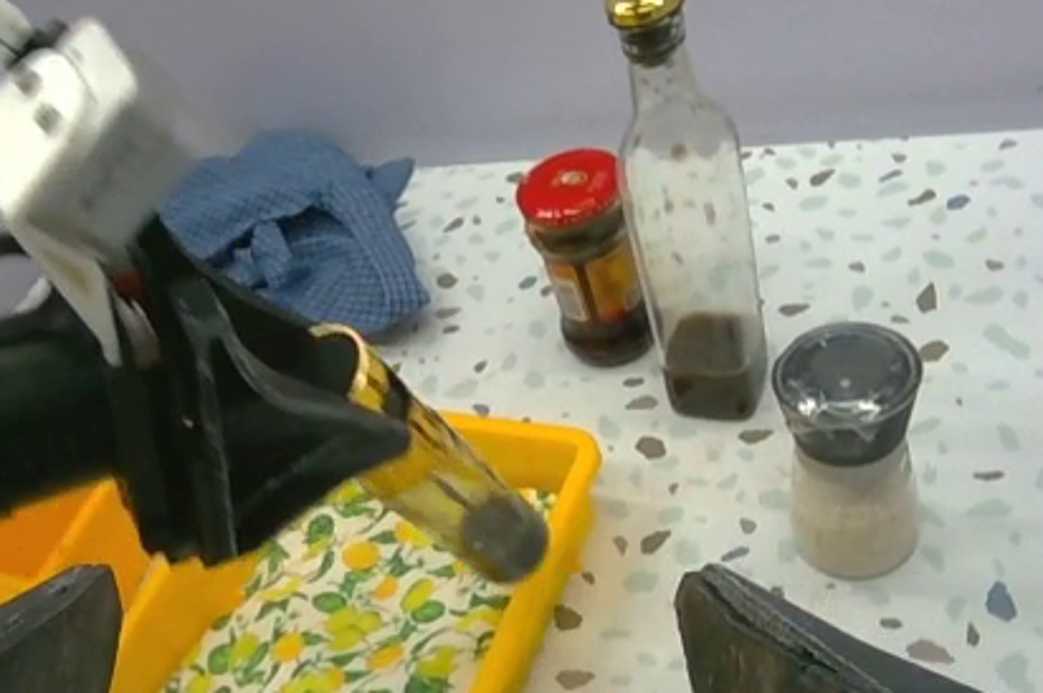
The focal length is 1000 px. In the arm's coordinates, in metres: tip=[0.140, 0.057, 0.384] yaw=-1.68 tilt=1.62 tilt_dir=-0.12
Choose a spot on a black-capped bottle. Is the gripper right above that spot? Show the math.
Black-capped bottle: pixel (436, 479)
Spot straight below the gripper: below the picture
Offset right in the picture ≈ -0.046 m
Offset up in the picture ≈ 0.165 m
Picture right, in the arm's axes = (cos(yaw), sin(yaw)) = (cos(-1.68), sin(-1.68)) = (-0.109, -0.994)
Picture up, in the arm's axes = (-sin(yaw), cos(yaw)) = (0.994, -0.109)
Move = offset right × picture right + offset up × picture up = -0.046 × (-0.109, -0.994) + 0.165 × (0.994, -0.109) = (0.169, 0.028) m
Goal = tip + move = (0.140, 0.057) + (0.169, 0.028) = (0.309, 0.085) m
Distance to move = √(0.169² + 0.028²) = 0.171 m
Lined up (within 0.02 m)? 0.171 ≥ 0.02, so no
